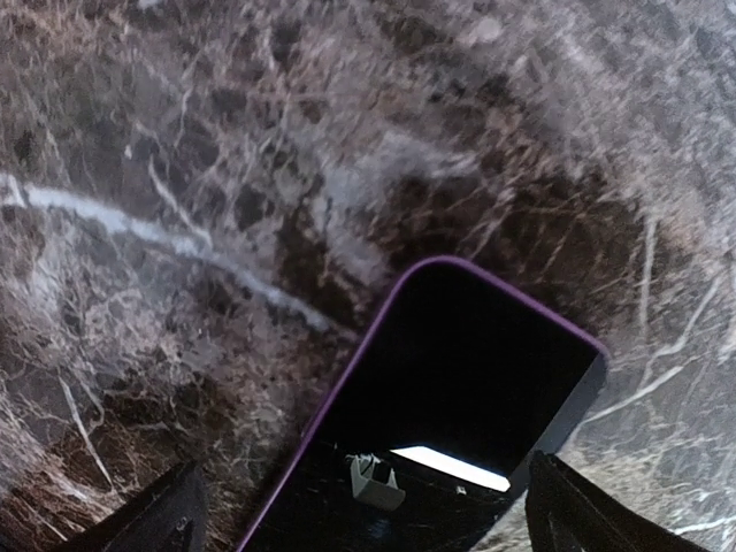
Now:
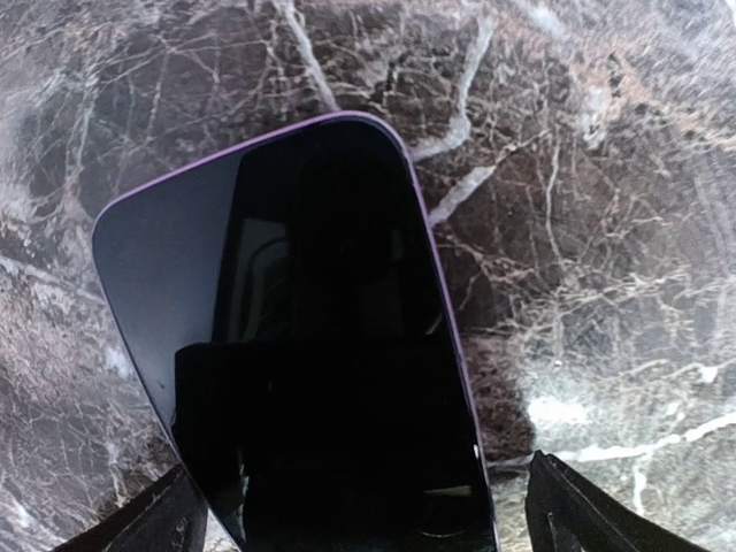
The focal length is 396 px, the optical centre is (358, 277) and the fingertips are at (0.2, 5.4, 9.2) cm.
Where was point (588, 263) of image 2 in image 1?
[688, 425]
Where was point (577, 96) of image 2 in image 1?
[727, 334]
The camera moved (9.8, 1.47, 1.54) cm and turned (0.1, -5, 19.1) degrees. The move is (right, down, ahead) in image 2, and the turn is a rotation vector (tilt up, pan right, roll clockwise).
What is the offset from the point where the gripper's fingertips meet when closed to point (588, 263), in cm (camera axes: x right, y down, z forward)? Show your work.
Match in image 1: (688, 425)
Lens distortion: too large to triangulate
Depth ~ 8.3 cm
Right of the camera ~ 5.5 cm
Down from the camera ~ -0.3 cm
Offset = (right, down, depth) - fingertips = (5.5, -0.3, 8.3) - (0.2, 5.4, 9.2) = (5.3, -5.7, -0.9) cm
Between the fingers? no
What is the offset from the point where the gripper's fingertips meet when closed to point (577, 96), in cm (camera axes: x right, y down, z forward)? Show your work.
Match in image 1: (727, 334)
Lens distortion: too large to triangulate
Depth ~ 7.5 cm
Right of the camera ~ 5.1 cm
Down from the camera ~ -4.2 cm
Offset = (right, down, depth) - fingertips = (5.1, -4.2, 7.5) - (0.2, 5.4, 9.2) = (4.9, -9.6, -1.7) cm
Between the fingers? no
